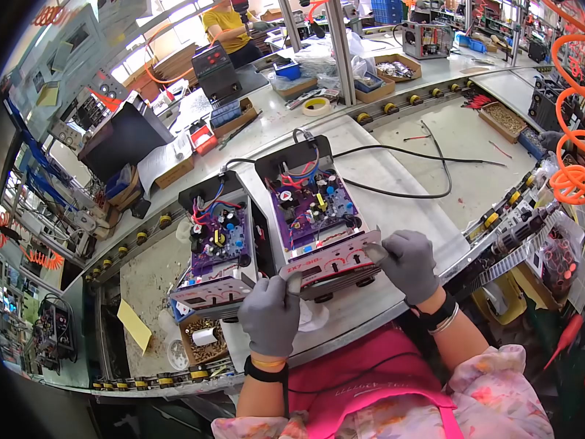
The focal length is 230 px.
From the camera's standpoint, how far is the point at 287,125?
0.785 metres

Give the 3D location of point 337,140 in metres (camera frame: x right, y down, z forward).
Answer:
(0.143, -0.257, 0.685)

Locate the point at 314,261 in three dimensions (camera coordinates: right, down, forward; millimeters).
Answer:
(29, 57, 300)

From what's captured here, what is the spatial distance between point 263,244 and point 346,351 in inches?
12.60

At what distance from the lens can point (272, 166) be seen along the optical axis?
1.373ft

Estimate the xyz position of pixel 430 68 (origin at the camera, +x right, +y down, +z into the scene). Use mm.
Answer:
(702, -796, 808)

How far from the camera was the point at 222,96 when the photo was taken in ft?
3.534

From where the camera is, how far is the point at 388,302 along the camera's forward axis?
40.1cm

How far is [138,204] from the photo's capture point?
2.467 feet

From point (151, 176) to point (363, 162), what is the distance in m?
0.799

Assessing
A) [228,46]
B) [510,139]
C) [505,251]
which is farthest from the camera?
[228,46]

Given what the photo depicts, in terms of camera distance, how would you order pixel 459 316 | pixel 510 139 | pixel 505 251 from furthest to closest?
pixel 510 139
pixel 505 251
pixel 459 316

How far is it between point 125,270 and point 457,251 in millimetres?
1158

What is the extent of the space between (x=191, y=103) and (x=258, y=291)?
143.2 centimetres

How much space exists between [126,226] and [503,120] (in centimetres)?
174.8

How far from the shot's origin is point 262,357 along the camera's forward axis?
0.272m

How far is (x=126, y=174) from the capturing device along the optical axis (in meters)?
0.783

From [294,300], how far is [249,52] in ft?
6.154

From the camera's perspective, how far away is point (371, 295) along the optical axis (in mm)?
422

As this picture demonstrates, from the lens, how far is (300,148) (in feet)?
1.364

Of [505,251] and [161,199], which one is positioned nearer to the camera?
[505,251]

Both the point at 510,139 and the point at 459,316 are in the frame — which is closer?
the point at 459,316
